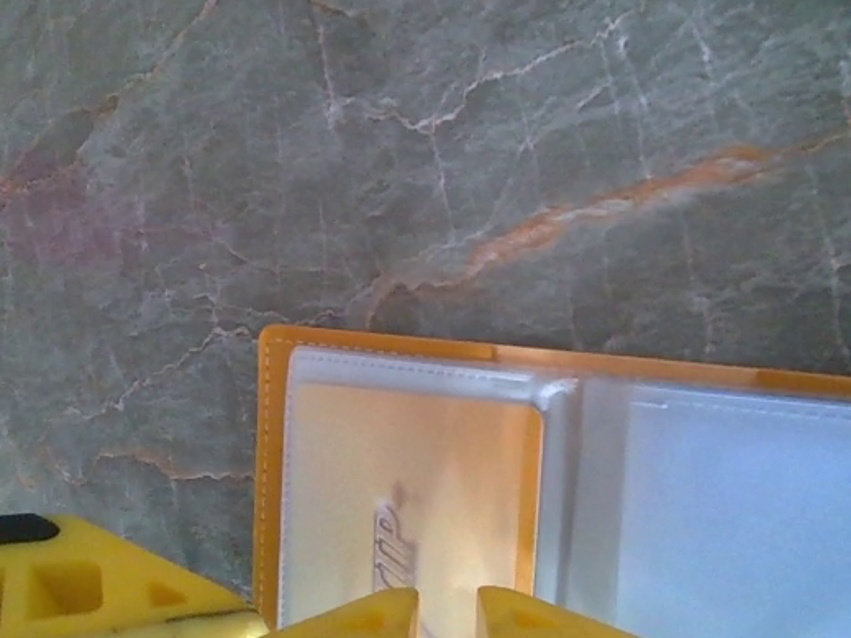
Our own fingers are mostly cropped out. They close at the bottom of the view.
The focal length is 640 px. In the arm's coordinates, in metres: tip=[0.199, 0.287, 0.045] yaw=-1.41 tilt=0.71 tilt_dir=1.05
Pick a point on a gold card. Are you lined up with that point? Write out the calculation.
Gold card: pixel (410, 487)
Where the gripper would land, going straight down: (528, 570)
Offset right in the picture ≈ -0.025 m
Offset up in the picture ≈ 0.012 m
Picture right, in the arm's axes = (cos(yaw), sin(yaw)) = (cos(-1.41), sin(-1.41)) = (0.160, -0.987)
Picture up, in the arm's axes = (-sin(yaw), cos(yaw)) = (0.987, 0.160)
Move = offset right · picture right + offset up · picture up = -0.025 · (0.160, -0.987) + 0.012 · (0.987, 0.160) = (0.008, 0.027) m
New position = tip + move = (0.199, 0.287) + (0.008, 0.027) = (0.207, 0.314) m
Distance to move = √(0.008² + 0.027²) = 0.028 m
Lined up (within 0.02 m)? 0.028 ≥ 0.02, so no
